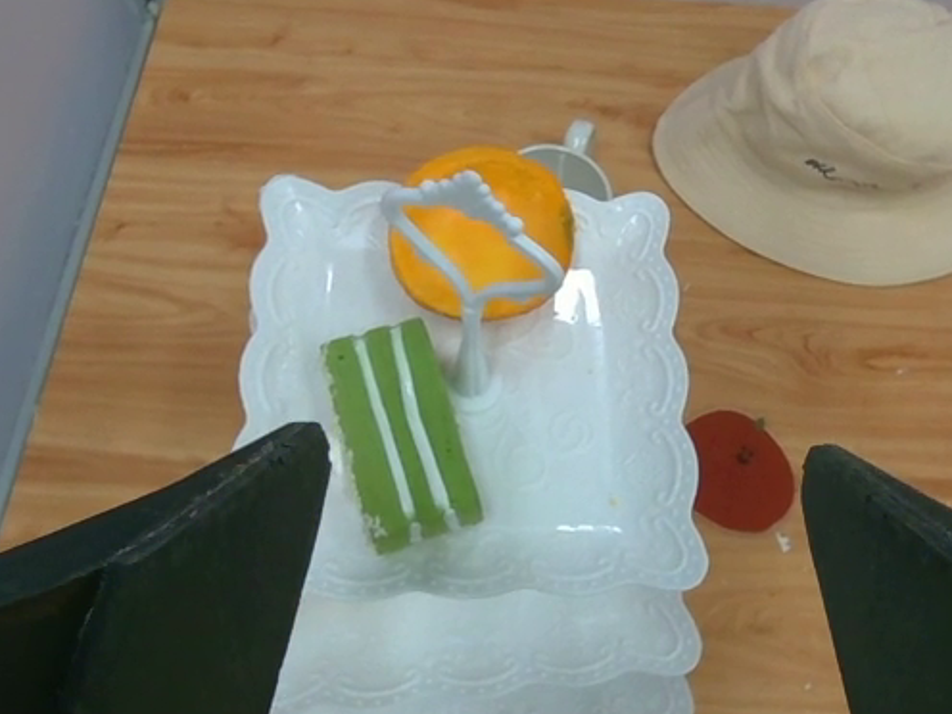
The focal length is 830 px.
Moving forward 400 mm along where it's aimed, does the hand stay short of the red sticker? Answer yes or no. No
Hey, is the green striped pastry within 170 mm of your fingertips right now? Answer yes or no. Yes
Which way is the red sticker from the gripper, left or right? right
